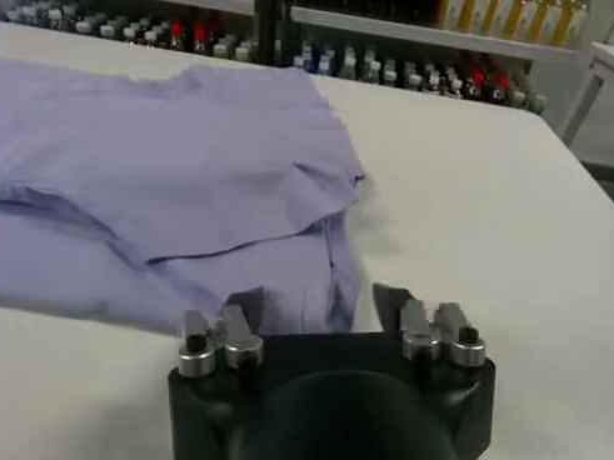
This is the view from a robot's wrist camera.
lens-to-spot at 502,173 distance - 15.8 inches
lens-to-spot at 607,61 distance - 38.8 inches
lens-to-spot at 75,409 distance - 7.3 inches
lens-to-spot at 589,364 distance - 9.0 inches
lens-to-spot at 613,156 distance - 80.9 inches
